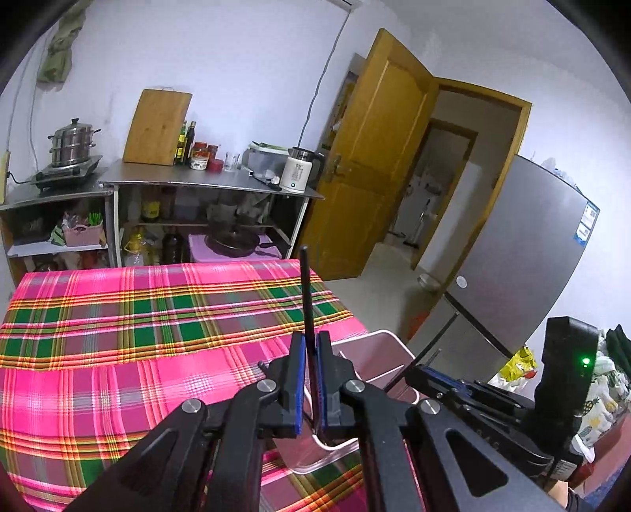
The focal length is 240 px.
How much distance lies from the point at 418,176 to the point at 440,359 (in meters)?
3.118

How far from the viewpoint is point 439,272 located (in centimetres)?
277.4

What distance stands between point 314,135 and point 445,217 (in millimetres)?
1970

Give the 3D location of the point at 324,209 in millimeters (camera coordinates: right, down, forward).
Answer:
(76, -432, 1543)

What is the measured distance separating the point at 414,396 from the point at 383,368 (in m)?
0.059

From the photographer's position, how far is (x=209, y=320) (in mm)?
384

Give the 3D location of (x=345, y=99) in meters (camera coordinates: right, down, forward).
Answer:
(0.240, -1.286, 1.411)

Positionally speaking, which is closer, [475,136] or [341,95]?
[341,95]

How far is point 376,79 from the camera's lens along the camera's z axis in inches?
43.31

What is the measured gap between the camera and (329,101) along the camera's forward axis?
1421 millimetres

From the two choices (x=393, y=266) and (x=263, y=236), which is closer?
(x=263, y=236)

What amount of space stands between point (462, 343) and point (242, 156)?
5.345ft

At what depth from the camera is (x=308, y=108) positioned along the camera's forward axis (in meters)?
1.394

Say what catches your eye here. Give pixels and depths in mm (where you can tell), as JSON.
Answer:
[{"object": "black chopstick", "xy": [307, 299]}, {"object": "pink plaid tablecloth", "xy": [118, 315], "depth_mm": 310}]

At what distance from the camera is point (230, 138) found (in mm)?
1264

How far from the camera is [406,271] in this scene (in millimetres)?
2887

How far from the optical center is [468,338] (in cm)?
94.5

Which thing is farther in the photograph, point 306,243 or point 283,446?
point 306,243
